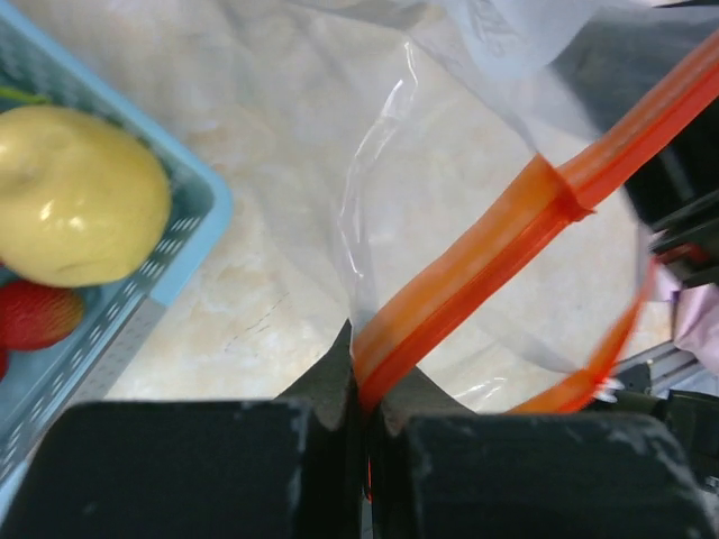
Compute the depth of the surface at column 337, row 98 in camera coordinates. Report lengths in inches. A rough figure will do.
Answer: Seen from the camera, the surface at column 337, row 98 lies at a depth of 13in.
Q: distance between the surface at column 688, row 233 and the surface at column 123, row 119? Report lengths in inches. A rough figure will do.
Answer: The surface at column 688, row 233 and the surface at column 123, row 119 are 9in apart.
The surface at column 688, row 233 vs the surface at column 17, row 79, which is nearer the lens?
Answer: For the surface at column 688, row 233 versus the surface at column 17, row 79, closer to the camera is the surface at column 688, row 233.
